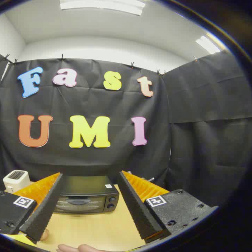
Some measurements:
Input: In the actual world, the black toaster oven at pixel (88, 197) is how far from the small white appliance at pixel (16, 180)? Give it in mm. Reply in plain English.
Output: They're about 443 millimeters apart.
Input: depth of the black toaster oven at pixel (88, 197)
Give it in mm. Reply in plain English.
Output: I'd estimate 380 millimeters.
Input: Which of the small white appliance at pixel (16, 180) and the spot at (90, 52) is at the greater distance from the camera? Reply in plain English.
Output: The spot at (90, 52), I'd say.
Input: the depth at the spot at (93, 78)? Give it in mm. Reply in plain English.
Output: Roughly 1062 millimeters.
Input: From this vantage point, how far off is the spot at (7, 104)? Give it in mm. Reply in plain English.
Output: I'd say 610 millimeters.
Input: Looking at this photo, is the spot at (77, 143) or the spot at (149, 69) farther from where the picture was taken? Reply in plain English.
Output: Farther: the spot at (149, 69)
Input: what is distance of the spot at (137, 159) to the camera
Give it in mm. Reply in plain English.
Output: Its depth is about 1065 millimeters.
